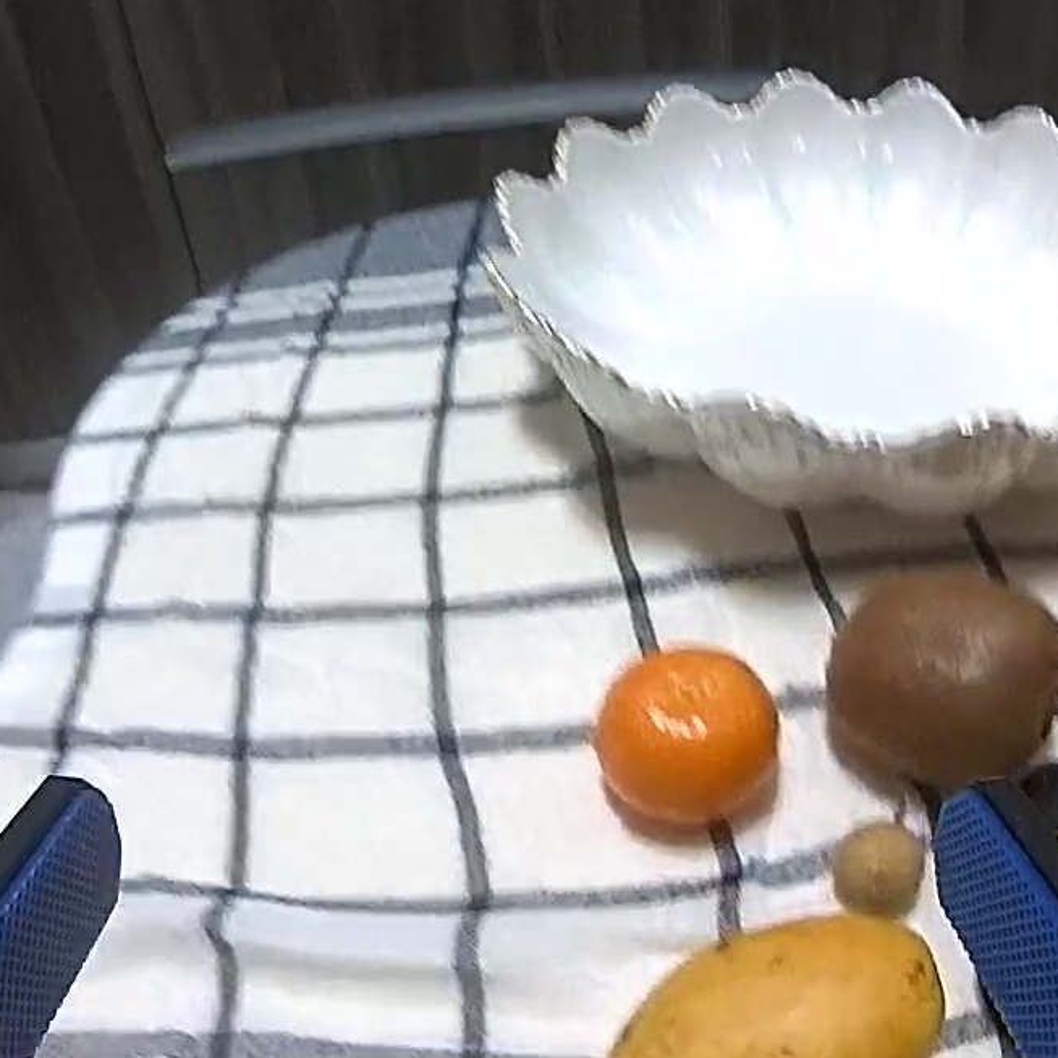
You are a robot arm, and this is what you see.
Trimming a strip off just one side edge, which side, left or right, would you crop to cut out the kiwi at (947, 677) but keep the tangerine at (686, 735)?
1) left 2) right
2)
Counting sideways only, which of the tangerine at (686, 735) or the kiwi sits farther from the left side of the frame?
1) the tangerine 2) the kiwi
2)
